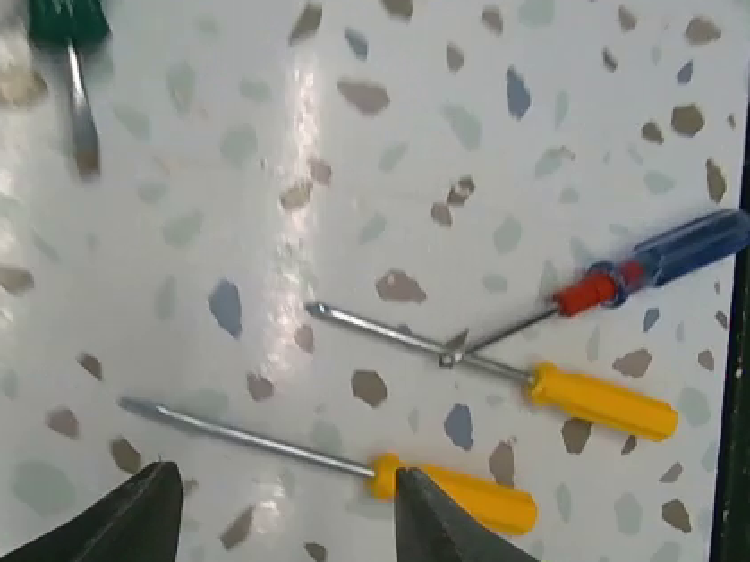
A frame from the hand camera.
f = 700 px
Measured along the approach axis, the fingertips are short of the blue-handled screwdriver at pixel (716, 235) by 0.16 metres.
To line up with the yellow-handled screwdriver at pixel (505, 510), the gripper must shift right.
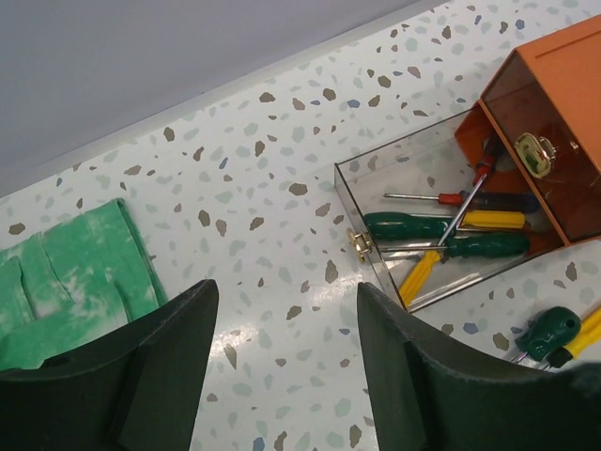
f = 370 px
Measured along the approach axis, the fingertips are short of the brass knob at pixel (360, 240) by 0.16 metres.
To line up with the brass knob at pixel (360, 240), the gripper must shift right.
